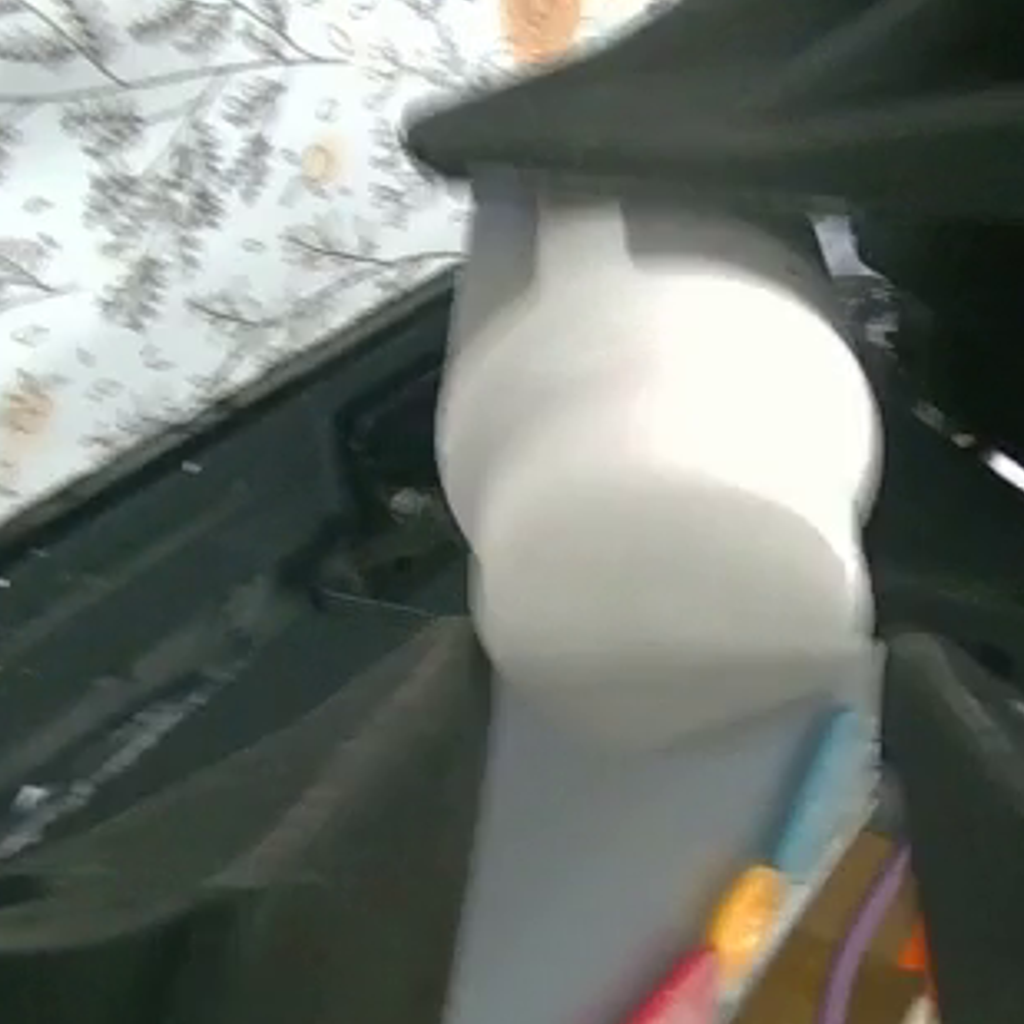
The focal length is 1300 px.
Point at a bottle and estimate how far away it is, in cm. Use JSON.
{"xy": [654, 402], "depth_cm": 12.4}
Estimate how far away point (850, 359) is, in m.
0.148
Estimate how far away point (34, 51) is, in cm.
25.5
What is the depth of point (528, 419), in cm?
13.0
